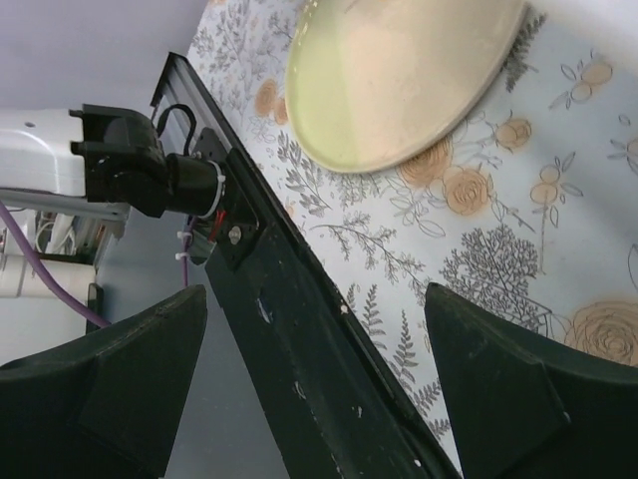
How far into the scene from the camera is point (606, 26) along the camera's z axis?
18.6 centimetres

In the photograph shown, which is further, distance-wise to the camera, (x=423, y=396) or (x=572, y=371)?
(x=423, y=396)

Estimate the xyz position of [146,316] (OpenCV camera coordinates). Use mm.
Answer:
(-48, 20, 107)

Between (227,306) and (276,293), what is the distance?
0.083m

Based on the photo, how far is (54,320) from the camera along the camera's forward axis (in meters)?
0.778

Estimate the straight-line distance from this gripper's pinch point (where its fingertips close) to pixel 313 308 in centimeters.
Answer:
17.3

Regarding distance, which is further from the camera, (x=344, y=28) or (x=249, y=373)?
(x=249, y=373)

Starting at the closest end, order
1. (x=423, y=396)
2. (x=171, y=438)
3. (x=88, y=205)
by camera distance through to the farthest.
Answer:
(x=171, y=438) < (x=423, y=396) < (x=88, y=205)

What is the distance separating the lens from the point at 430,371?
0.234 m

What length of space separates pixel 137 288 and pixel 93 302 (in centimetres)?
20.3

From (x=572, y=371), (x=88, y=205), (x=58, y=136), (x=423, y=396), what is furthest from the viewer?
(x=88, y=205)

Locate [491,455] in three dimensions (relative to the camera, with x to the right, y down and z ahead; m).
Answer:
(0.041, 0.050, 0.092)

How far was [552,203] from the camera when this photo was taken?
195 mm

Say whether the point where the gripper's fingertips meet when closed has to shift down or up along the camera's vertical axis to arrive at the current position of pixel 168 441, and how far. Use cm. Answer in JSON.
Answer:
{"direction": "down", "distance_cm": 3.8}

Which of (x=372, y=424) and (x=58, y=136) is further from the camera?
(x=58, y=136)

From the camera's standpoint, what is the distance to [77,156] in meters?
0.321

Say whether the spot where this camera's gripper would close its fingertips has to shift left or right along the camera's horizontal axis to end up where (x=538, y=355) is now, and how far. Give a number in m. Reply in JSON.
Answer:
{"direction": "right", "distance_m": 0.047}

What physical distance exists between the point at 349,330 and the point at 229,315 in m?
0.166

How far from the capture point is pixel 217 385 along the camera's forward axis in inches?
16.11

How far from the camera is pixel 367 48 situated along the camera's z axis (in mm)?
304

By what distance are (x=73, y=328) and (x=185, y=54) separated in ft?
1.920

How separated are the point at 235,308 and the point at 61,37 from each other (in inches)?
18.37

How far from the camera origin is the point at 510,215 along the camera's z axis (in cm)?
20.9

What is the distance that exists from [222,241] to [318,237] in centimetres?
15.0

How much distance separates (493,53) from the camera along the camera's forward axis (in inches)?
8.92

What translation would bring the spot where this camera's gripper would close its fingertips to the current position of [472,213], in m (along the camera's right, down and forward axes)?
(0.090, -0.037, 0.077)

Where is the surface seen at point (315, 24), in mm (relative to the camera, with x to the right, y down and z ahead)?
(-4, -201, 356)
